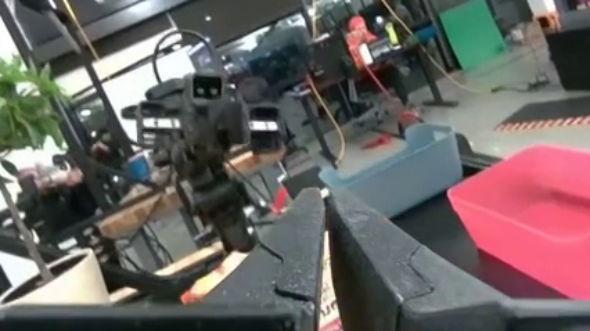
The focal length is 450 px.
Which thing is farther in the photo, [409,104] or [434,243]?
[409,104]

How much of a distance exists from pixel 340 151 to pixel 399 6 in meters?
1.73

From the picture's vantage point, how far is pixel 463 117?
4149mm

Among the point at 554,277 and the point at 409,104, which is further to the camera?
the point at 409,104

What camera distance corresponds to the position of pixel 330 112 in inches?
196.43

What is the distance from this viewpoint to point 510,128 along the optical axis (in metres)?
3.36

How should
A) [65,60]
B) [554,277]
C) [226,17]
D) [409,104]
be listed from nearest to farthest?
[554,277] → [65,60] → [226,17] → [409,104]

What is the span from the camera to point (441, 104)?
495.5 centimetres

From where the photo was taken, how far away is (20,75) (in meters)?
0.62

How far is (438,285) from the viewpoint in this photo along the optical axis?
0.210 feet

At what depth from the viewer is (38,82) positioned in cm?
63.5

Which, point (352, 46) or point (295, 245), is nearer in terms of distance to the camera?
point (295, 245)

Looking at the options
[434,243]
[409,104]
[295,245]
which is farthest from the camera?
[409,104]

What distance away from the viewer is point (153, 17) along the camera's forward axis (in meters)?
4.45

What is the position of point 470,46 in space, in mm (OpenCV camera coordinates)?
(2035, -1387, 5170)

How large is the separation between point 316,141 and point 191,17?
1.89m

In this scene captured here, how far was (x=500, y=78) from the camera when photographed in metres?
4.77

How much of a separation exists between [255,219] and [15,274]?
1.247 feet

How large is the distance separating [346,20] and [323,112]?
103.4cm

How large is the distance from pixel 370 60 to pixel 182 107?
4.48m

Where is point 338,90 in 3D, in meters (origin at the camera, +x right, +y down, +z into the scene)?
(0.479, -0.830, 4.955)

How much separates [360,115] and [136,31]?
2.55m

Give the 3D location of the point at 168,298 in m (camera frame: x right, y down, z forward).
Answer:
(-0.198, 0.206, 0.716)
